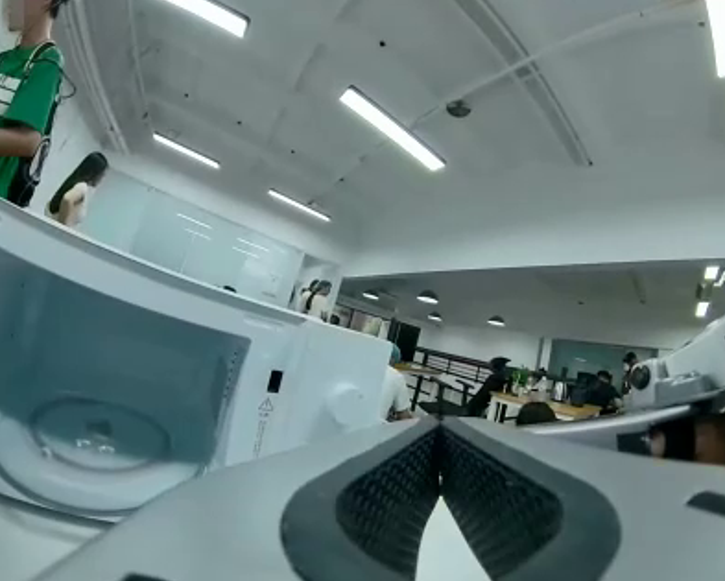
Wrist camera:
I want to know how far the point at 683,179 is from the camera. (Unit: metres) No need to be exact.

About 1.43 metres

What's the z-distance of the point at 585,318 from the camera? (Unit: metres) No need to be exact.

About 4.40 metres

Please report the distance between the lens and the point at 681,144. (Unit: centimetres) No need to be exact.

About 143 centimetres

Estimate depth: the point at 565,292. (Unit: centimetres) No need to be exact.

About 452 centimetres

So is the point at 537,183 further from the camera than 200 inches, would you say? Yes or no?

No

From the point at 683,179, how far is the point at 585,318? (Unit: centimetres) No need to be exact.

About 370 centimetres

